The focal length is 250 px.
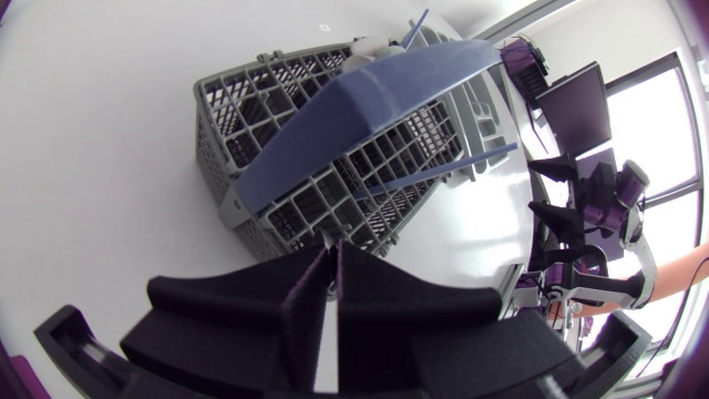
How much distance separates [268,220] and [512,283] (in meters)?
0.576

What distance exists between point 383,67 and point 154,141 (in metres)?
0.236

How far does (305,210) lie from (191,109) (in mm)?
185

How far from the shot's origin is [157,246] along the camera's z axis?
174 millimetres

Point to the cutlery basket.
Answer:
(219, 124)

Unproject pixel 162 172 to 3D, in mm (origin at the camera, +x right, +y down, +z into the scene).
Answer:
(-172, -8, 192)

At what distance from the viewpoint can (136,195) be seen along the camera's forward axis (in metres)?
0.173

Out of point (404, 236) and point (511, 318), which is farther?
point (404, 236)

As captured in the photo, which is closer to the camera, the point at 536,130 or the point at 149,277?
the point at 149,277

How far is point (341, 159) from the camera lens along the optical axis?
0.158 meters

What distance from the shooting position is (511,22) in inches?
25.73

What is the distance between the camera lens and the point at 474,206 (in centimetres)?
46.5

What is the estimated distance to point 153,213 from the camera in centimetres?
17.9

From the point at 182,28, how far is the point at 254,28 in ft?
0.339

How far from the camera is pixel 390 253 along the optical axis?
1.028 feet

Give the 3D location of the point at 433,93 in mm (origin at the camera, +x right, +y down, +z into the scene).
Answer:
(26, -25, 67)

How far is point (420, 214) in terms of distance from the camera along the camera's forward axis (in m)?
0.364
